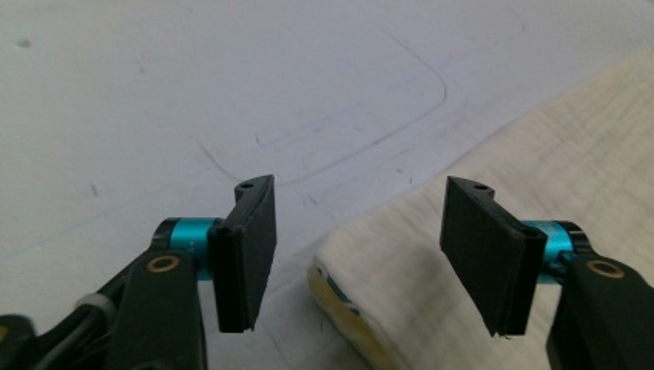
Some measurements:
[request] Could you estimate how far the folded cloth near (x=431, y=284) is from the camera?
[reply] 107mm
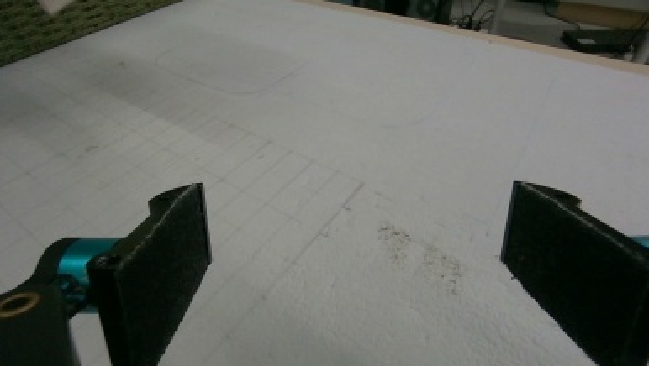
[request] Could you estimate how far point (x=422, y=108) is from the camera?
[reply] 293mm
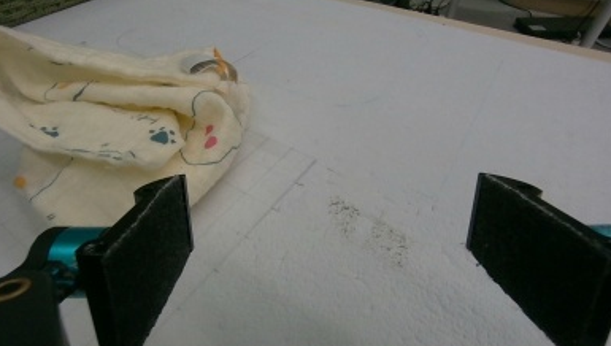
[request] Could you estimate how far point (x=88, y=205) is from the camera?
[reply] 179mm
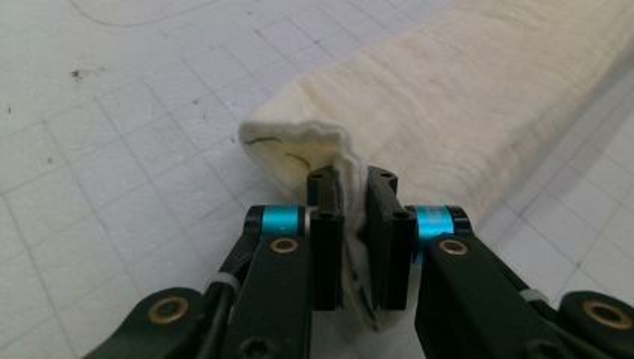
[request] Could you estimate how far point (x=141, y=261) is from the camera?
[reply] 102mm
